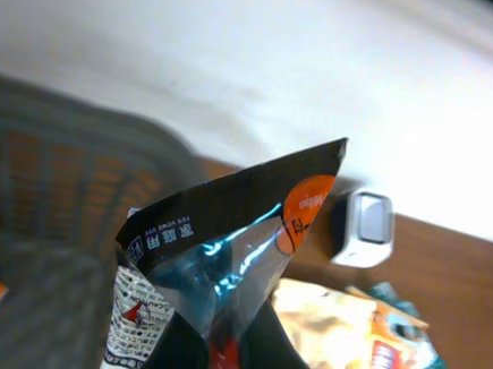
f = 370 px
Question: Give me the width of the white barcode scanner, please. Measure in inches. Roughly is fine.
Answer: A gripper closing on the white barcode scanner needs an opening of about 4 in.

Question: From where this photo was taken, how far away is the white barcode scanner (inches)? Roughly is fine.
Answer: The scene depth at the white barcode scanner is 24 in.

